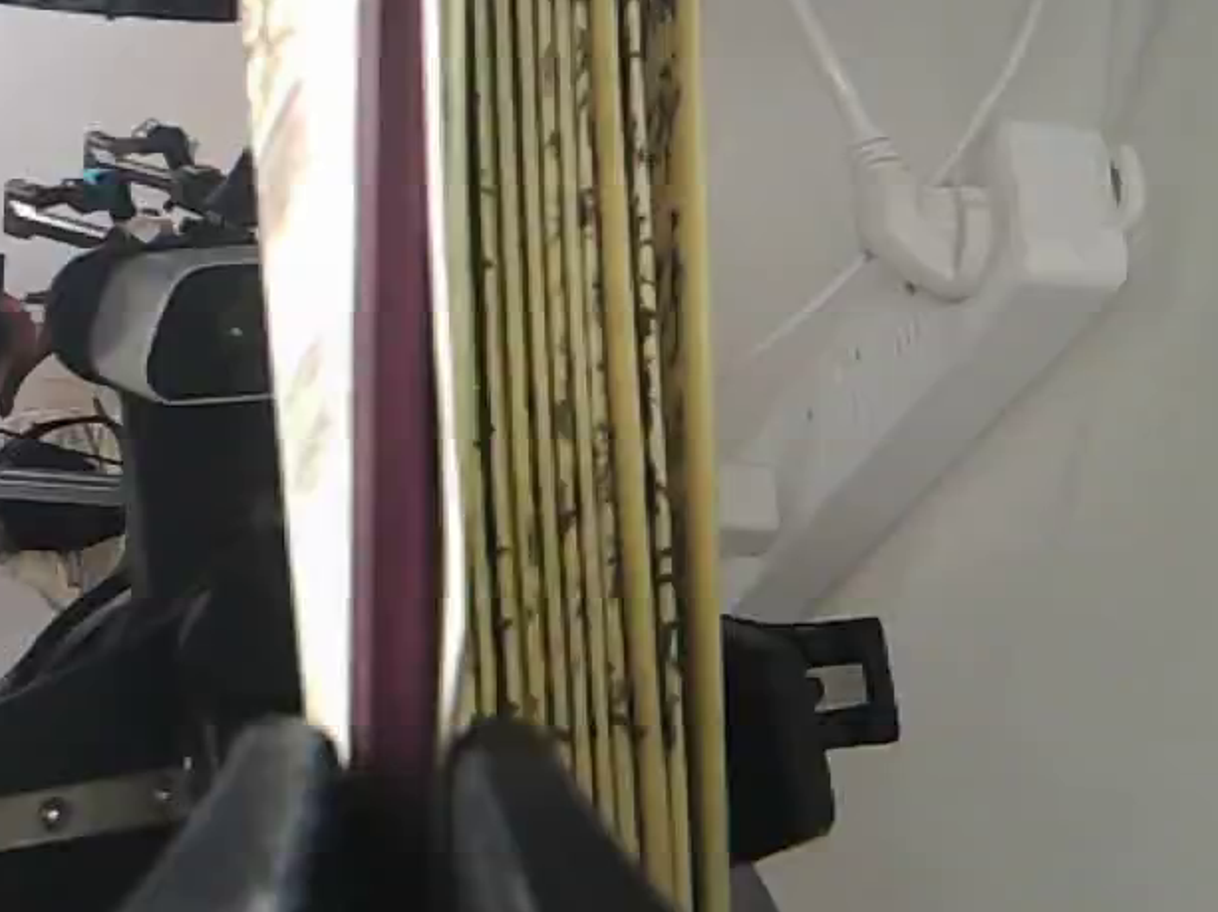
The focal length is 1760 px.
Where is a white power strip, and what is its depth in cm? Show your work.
Pixel: (930, 362)
Edges: (847, 305), (980, 433)
Size in the image = √((980 - 847)² + (433 - 305)²) = 185 px
Actual size ≈ 6.2 cm
Depth = focal length · actual size / size in the image = 1760 · 6.2 / 185 = 59.0 cm
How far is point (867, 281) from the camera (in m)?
0.59
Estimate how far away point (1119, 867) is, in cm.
48.1
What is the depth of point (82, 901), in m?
0.29
